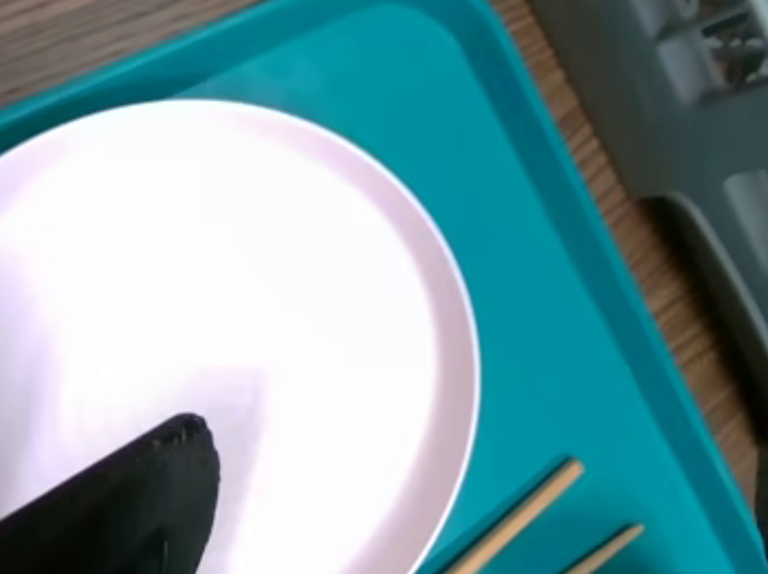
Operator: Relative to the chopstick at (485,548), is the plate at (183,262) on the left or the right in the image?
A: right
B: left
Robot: B
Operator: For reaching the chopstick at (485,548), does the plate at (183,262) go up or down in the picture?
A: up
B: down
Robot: B
